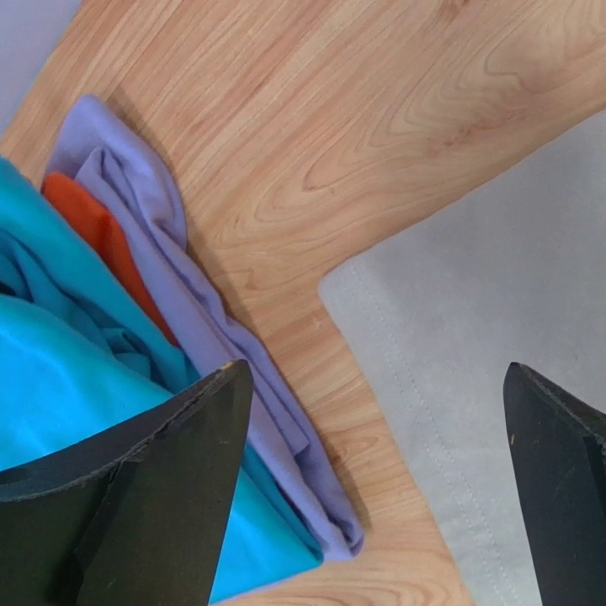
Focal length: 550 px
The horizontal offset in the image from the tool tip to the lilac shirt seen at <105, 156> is 130 millimetres left.
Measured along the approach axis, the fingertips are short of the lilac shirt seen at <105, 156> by 137 millimetres.
